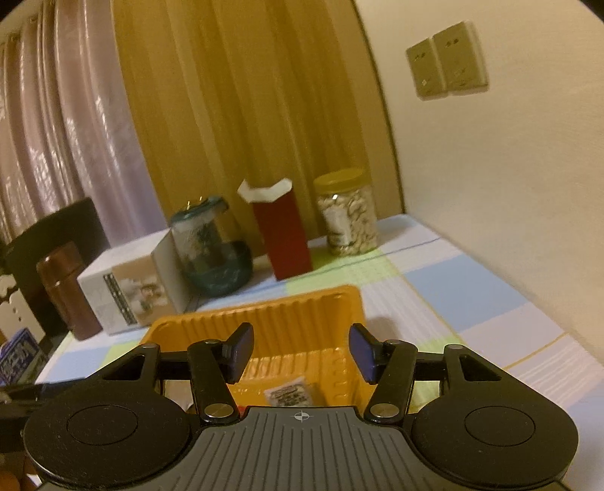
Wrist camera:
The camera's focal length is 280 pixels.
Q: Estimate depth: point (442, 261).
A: about 406 millimetres
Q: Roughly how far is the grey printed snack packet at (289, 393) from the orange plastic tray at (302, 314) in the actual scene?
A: about 94 millimetres
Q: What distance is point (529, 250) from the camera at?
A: about 260 millimetres
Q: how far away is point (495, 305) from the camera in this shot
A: about 287 millimetres
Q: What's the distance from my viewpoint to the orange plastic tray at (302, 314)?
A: about 310 millimetres
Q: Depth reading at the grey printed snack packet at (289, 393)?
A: about 244 millimetres
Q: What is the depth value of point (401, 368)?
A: about 76 millimetres
